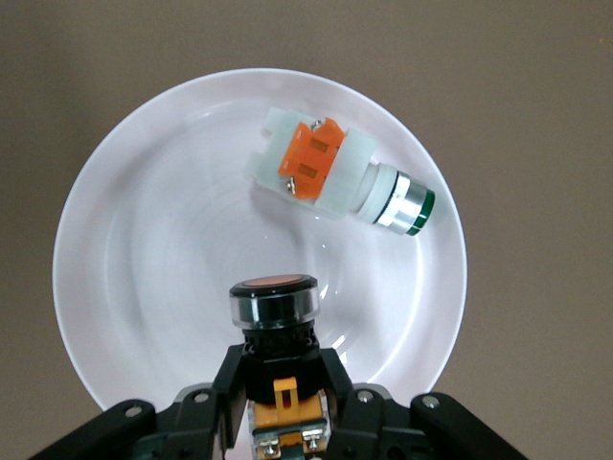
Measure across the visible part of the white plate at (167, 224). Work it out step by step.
True span ≈ 18.1 cm
Opposite edges: (56, 243), (462, 233)
Span in pixels = sqrt((462 - 56)^2 + (243 - 233)^2) = 406 px
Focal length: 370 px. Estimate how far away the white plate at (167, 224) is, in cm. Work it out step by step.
Depth = focal length * true span / span in pixels = 370 * 18.1 / 406 = 16.5 cm
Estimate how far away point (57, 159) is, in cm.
17.8
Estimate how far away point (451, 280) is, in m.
0.175
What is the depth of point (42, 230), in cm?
17.7
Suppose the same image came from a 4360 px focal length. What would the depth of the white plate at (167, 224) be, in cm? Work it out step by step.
Depth = focal length * true span / span in pixels = 4360 * 18.1 / 406 = 194.4 cm
